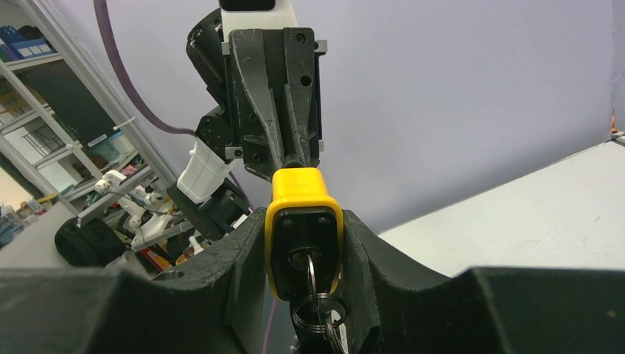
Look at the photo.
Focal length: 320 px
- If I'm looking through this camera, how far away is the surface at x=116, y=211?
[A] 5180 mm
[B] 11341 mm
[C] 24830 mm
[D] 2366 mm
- D
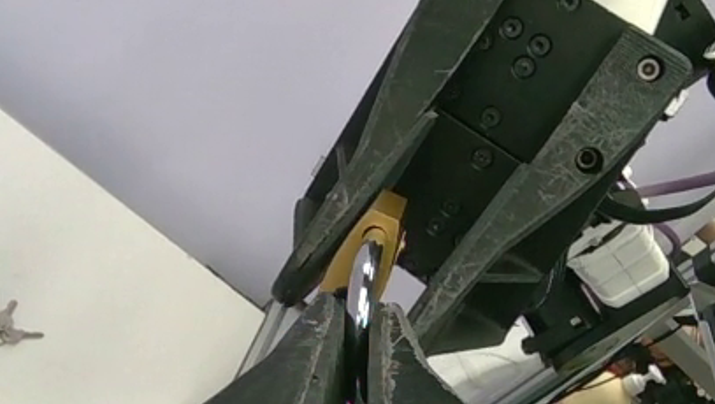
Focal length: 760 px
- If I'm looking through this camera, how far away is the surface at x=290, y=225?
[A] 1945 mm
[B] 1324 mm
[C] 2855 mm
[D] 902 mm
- D
